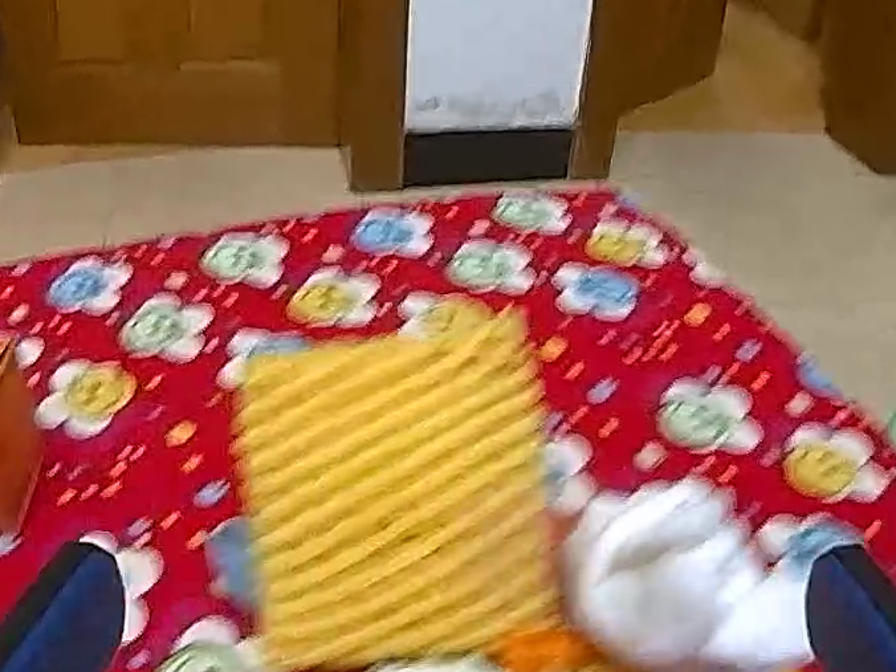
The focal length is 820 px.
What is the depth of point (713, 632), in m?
0.152
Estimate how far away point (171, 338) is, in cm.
31.0
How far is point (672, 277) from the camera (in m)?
0.379
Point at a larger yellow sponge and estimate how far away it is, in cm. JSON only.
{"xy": [390, 457], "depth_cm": 19.7}
